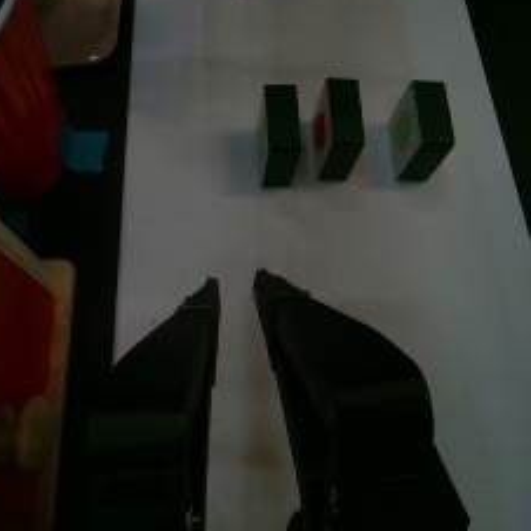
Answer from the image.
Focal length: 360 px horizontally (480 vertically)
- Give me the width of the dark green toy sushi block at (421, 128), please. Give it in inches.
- 1.5 inches, roughly.
